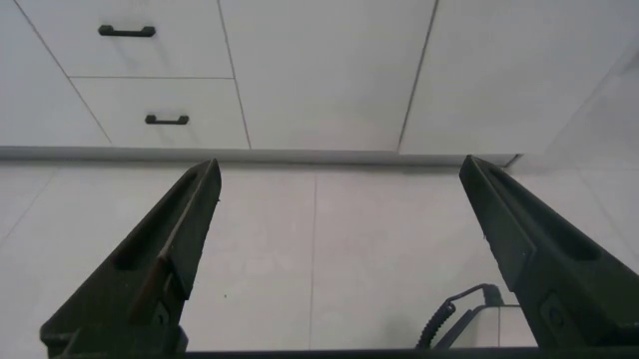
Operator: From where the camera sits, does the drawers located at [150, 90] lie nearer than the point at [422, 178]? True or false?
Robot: true
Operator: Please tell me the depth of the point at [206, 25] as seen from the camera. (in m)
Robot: roughly 0.606 m
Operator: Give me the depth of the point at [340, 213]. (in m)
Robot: roughly 0.861 m
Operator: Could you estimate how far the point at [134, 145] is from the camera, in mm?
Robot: roughly 855 mm
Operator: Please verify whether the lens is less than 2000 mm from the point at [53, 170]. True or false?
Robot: true
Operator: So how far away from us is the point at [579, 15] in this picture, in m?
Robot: roughly 0.585 m
